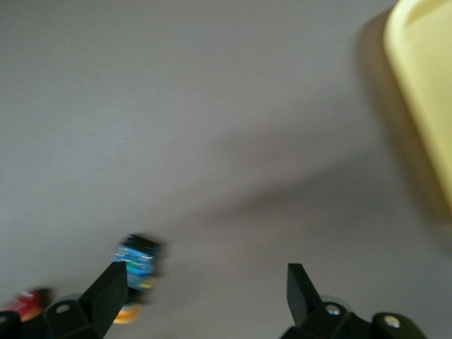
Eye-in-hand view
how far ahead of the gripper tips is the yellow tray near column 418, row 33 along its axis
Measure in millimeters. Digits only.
107
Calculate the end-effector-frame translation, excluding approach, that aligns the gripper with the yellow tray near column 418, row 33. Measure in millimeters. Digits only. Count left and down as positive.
(-189, -176)
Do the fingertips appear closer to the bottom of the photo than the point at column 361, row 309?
no
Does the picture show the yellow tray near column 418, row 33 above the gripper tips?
yes
